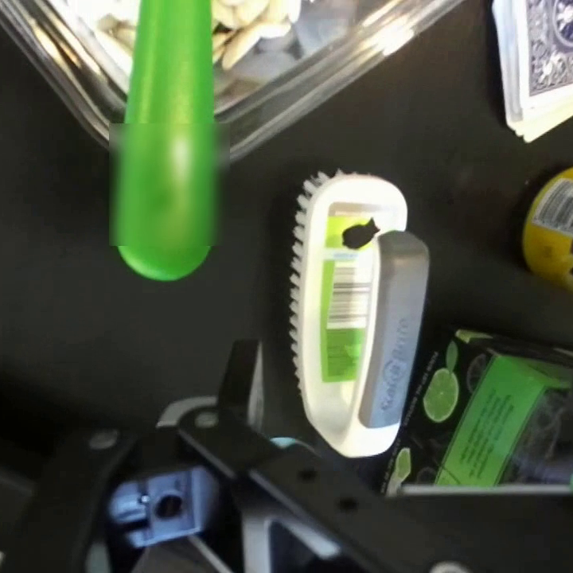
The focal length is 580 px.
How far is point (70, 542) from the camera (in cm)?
8.4
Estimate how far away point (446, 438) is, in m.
0.260
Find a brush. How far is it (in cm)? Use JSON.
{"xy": [348, 317], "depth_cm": 22.3}
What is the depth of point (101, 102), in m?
0.142
